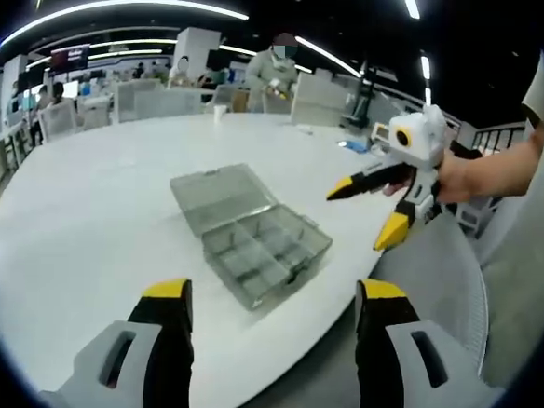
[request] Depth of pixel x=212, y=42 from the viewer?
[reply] 10.7 feet
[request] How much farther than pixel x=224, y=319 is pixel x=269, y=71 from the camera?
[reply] 3.7 feet
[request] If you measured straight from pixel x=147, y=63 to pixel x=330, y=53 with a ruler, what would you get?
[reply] 14.1 feet
